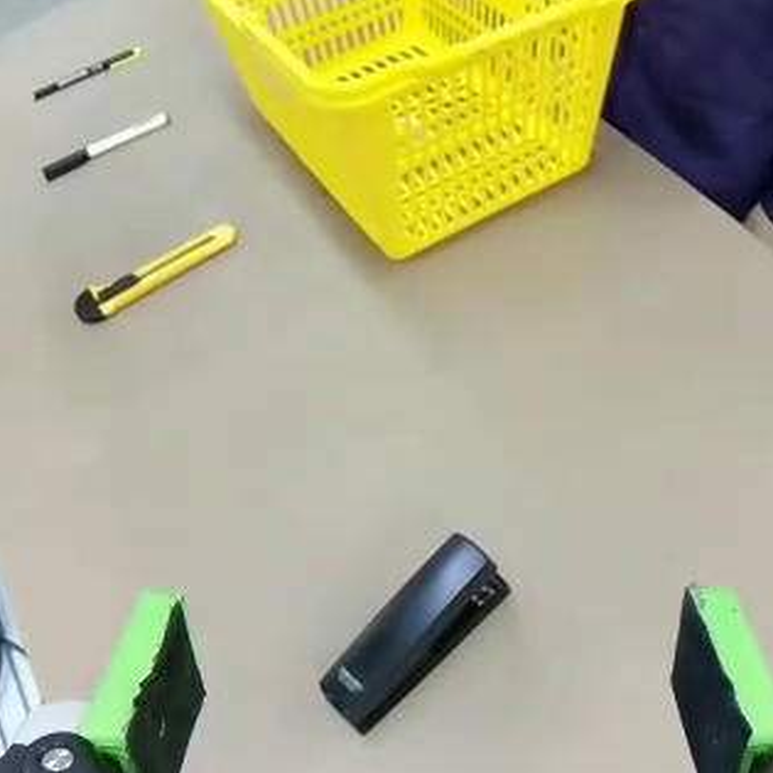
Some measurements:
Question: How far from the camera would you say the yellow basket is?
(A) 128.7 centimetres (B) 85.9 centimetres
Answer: (B)

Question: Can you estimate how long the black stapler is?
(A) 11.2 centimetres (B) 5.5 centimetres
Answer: (A)

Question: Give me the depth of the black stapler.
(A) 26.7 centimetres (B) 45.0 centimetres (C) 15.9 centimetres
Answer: (B)

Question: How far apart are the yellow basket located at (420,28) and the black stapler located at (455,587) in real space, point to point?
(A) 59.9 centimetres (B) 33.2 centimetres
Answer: (A)

